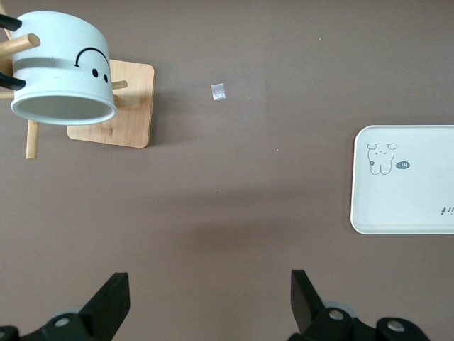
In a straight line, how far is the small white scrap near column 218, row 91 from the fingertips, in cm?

43.4 centimeters

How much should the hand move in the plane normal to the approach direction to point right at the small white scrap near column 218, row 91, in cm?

1.2 centimeters left, then 18.8 centimeters up

